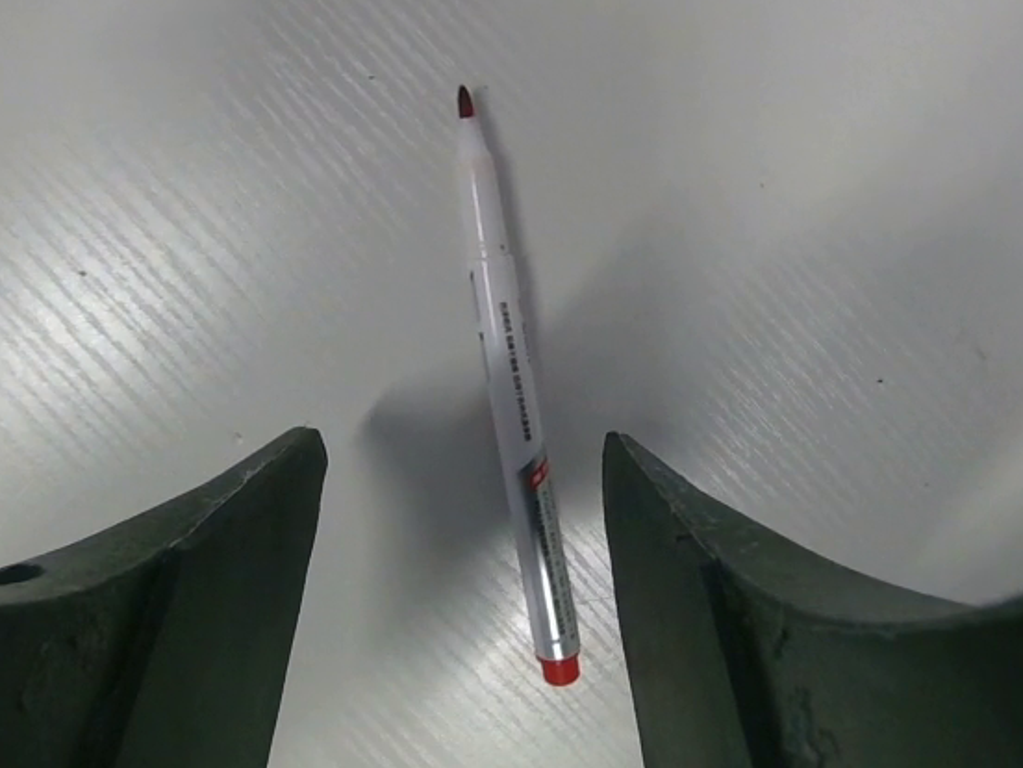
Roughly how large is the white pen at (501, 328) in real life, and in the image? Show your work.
Physical size ≈ 13.5 cm
Opposite edges: (459, 90), (564, 685)
Size in pixels = √((564 - 459)² + (685 - 90)²) = 604 px
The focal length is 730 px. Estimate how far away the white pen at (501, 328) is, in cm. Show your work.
Distance from the camera = focal length × physical size / size in pixels = 730 × 13.5 / 604 = 16.3 cm
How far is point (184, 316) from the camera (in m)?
0.163
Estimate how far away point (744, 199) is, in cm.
15.6
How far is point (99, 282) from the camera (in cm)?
16.2
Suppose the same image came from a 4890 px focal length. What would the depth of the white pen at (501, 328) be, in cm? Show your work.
Distance from the camera = focal length × physical size / size in pixels = 4890 × 13.5 / 604 = 109.3 cm
